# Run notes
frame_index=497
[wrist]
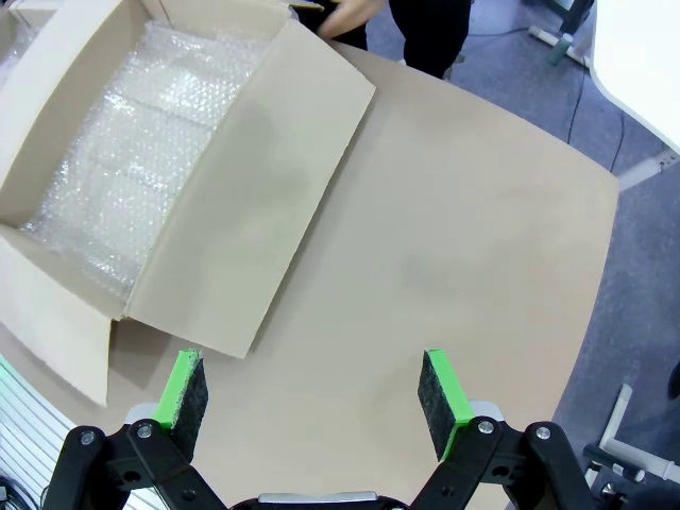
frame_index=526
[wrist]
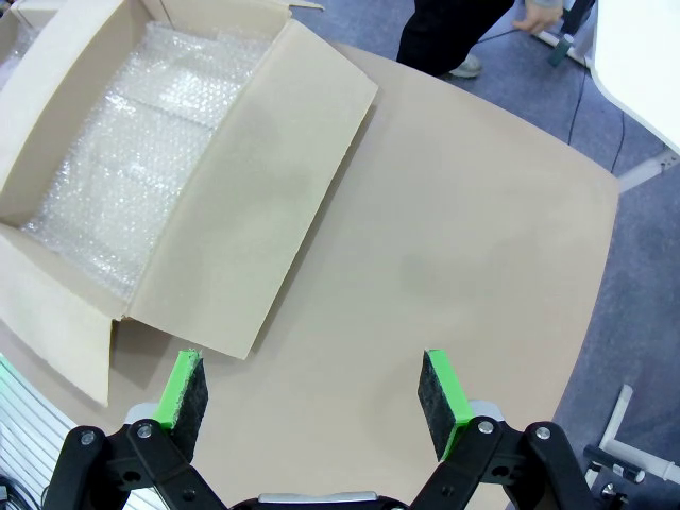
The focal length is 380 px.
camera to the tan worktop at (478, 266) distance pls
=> Approx. 40.4 cm
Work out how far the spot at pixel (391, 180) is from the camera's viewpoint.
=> Approx. 42.0 cm
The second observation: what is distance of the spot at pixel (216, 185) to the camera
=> Approx. 33.8 cm
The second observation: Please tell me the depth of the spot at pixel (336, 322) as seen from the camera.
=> Approx. 39.7 cm
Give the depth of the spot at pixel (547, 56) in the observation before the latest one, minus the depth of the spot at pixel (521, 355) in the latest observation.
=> 107.3 cm
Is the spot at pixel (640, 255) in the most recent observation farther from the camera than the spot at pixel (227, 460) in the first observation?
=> Yes
